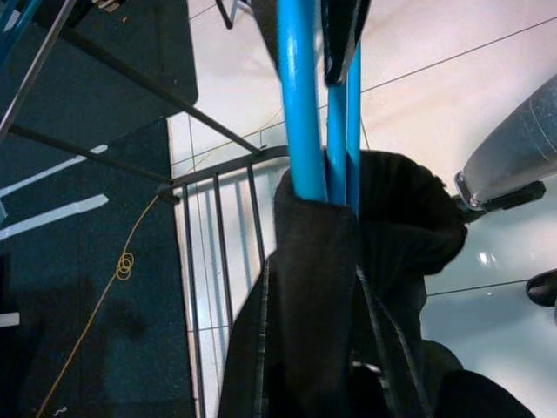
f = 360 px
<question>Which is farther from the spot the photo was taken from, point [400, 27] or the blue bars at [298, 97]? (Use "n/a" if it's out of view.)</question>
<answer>point [400, 27]</answer>
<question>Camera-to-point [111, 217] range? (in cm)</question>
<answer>129.3</answer>
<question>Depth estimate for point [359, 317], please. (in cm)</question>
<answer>7.0</answer>
